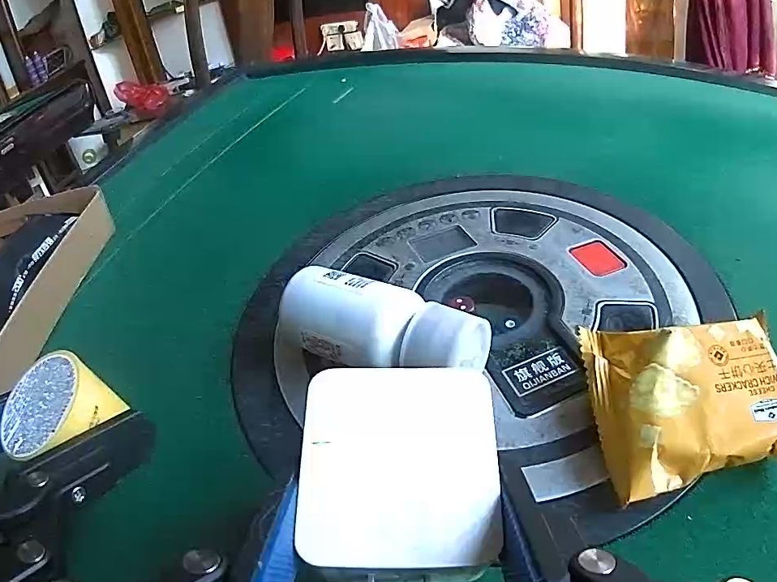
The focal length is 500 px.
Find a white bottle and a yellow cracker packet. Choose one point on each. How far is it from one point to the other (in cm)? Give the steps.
White bottle: at (347, 318), depth ≈ 17.9 cm
Yellow cracker packet: at (694, 400), depth ≈ 13.8 cm
Gap in the image plane ≈ 11.6 cm
Depth gap = 17.9 - 13.8 = 4.1 cm
Distance = √(gap in the image plane² + depth gap²) = √(11.6² + 4.1²) = 12.3 cm
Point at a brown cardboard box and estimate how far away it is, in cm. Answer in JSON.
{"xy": [36, 315], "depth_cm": 24.3}
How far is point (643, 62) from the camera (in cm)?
43.5
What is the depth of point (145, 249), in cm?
30.8
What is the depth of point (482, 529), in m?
0.100
